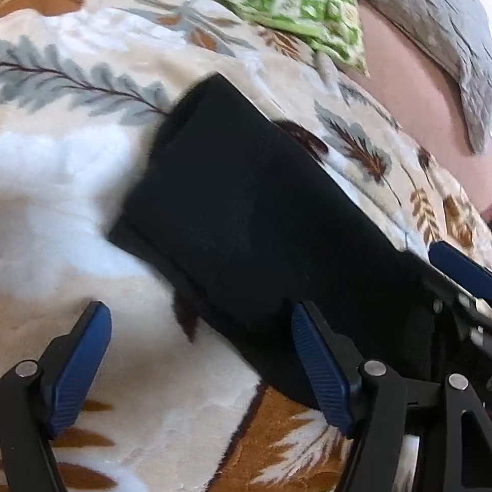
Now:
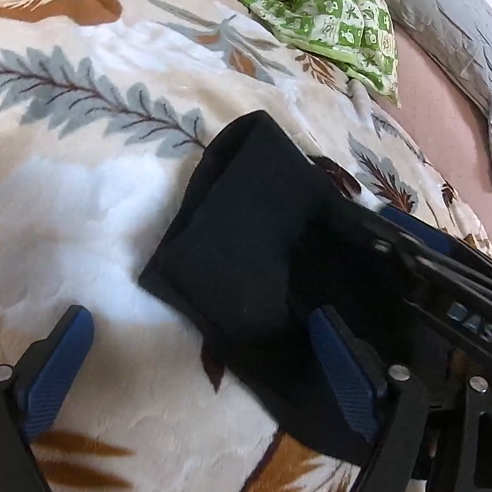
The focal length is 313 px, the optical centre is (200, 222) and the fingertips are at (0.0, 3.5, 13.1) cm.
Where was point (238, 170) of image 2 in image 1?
[194, 126]
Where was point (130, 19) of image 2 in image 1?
[93, 7]
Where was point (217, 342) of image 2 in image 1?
[188, 292]
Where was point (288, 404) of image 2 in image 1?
[268, 357]
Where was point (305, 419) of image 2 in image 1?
[288, 373]
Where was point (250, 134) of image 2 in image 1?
[204, 95]
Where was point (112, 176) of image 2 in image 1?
[78, 144]
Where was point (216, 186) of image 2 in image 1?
[169, 146]
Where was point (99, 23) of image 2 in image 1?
[63, 12]
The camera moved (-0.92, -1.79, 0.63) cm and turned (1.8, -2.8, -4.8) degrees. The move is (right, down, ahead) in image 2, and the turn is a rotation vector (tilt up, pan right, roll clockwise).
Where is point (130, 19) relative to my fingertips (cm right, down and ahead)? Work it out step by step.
In image 1: (93, 7)
Lens distortion: too large to triangulate
Depth ≈ 21.8 cm
Right of the camera ≈ -5.9 cm
Down from the camera ≈ -17.1 cm
Offset = (right, down, depth) - fingertips = (-5.9, -17.1, 21.8) - (0.0, 3.5, 13.1) = (-5.9, -20.6, 8.7) cm
Between the fingers? no
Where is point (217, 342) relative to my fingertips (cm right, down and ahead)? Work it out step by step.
In image 1: (188, 292)
Lens distortion: too large to triangulate
Depth ≈ 12.3 cm
Right of the camera ≈ 0.7 cm
Down from the camera ≈ 5.0 cm
Offset = (right, down, depth) - fingertips = (0.7, 5.0, 12.3) - (0.0, 3.5, 13.1) = (0.7, 1.5, -0.8) cm
Between the fingers? maybe
